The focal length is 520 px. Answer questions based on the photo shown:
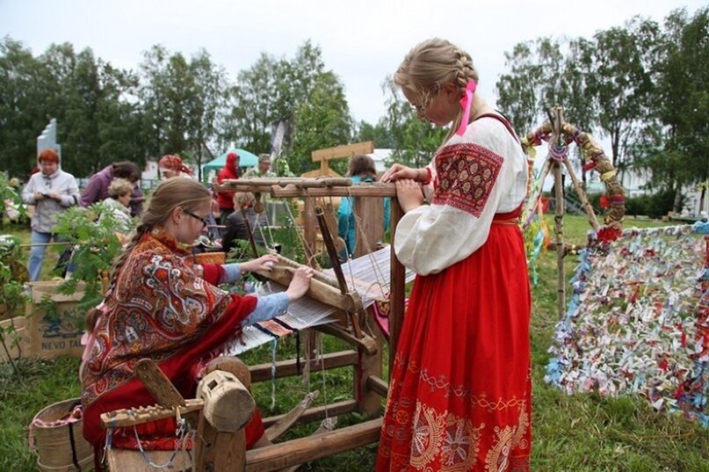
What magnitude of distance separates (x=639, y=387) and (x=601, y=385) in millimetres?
229

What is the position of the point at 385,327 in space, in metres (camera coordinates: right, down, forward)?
(0.16, 0.47, 2.67)

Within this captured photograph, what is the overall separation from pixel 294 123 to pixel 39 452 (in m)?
11.4

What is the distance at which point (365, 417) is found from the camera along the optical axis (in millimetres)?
3076

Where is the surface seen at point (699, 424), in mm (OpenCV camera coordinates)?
(1975, 1080, 2967)

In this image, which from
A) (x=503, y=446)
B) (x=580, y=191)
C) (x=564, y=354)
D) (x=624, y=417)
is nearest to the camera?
(x=503, y=446)

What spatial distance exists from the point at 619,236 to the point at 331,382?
2.30m

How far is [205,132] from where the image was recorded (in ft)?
108

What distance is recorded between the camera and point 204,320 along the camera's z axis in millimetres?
1882

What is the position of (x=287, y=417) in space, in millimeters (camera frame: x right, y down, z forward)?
(-334, 910, 2596)

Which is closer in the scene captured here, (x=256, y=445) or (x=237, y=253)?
(x=256, y=445)

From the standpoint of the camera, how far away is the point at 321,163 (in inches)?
348

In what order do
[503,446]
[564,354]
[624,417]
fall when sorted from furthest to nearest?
[564,354]
[624,417]
[503,446]

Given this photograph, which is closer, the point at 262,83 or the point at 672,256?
the point at 672,256

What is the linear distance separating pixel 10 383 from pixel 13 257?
3.26 ft

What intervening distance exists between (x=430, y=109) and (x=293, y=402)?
2412mm

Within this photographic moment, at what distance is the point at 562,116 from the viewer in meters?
4.46

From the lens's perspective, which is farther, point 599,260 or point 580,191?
point 580,191

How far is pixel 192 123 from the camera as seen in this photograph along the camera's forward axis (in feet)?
107

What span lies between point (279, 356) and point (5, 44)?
1342 inches

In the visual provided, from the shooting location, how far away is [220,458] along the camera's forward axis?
1.60 meters

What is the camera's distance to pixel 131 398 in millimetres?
1807

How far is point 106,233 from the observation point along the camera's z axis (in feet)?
11.9
